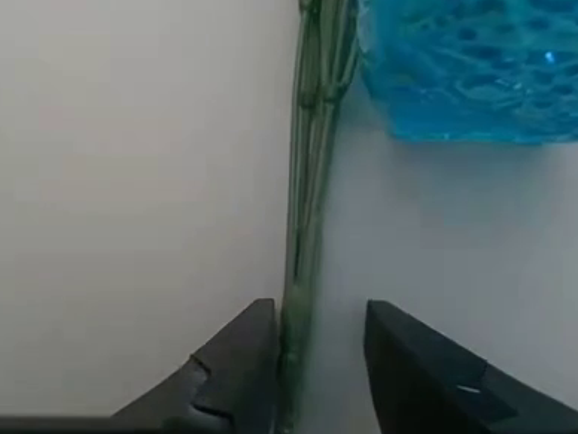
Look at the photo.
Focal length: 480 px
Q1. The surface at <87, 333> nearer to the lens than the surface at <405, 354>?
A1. No.

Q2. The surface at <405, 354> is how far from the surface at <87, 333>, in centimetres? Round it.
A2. 8 centimetres.

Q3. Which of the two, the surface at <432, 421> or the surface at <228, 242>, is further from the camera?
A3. The surface at <228, 242>.

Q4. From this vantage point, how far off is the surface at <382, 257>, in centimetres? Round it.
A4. 11 centimetres.

